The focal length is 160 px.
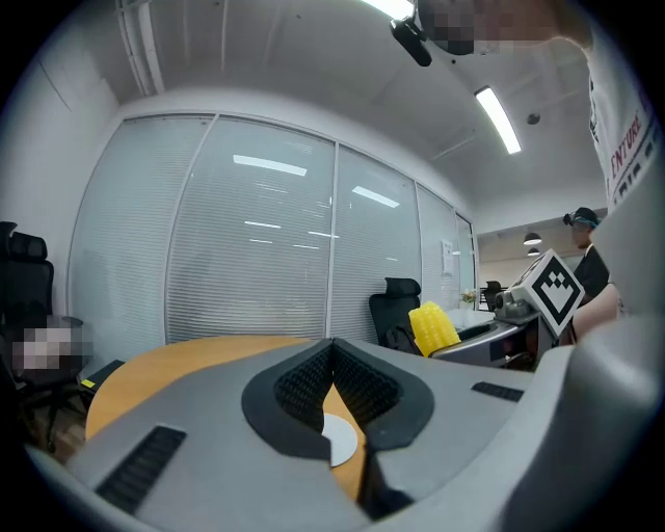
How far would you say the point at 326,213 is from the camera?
3.726 ft

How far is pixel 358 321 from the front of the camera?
1141 mm

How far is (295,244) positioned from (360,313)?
0.694 metres

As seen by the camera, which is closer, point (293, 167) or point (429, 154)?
point (293, 167)

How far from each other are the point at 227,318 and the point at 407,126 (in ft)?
10.839

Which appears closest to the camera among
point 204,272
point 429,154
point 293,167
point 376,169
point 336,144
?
point 204,272

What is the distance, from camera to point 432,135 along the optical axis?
1.926m

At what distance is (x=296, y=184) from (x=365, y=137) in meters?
1.094

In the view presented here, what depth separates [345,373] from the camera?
9.0 centimetres

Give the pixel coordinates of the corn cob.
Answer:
(433, 328)

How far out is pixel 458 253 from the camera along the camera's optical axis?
6.645 ft

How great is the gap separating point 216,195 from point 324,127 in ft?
3.873

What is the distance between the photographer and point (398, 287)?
44.81 inches

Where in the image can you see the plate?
(340, 439)

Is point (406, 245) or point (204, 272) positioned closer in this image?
point (204, 272)

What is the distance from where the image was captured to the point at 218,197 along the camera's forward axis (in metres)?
0.833

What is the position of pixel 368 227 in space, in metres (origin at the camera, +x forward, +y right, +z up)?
(1.272, 0.302, 0.307)

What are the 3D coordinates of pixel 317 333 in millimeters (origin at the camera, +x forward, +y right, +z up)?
(1018, -101, -477)

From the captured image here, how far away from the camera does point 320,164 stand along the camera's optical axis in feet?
3.803
